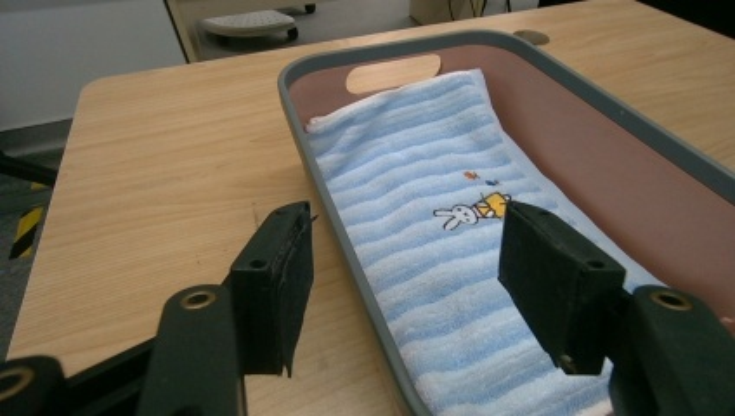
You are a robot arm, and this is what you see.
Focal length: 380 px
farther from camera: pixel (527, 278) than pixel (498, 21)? no
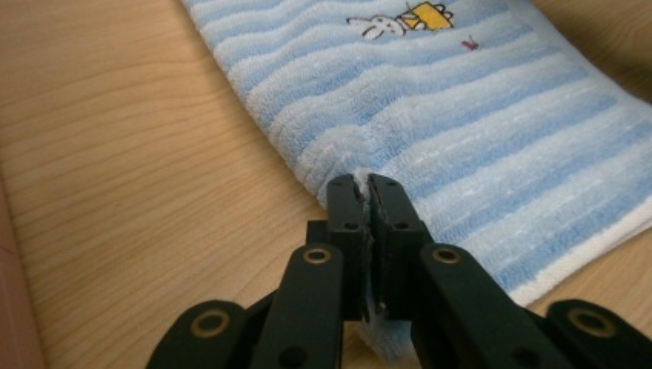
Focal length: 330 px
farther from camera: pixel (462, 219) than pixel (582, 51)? no
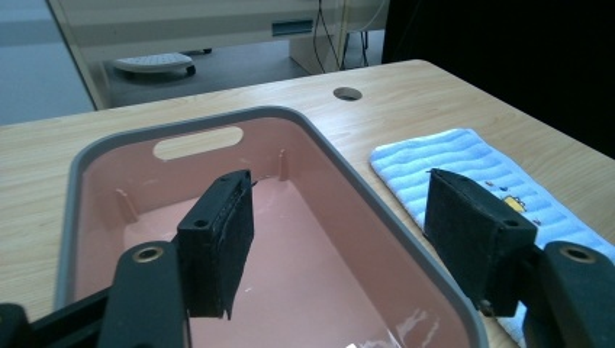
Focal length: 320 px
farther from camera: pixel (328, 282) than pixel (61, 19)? no
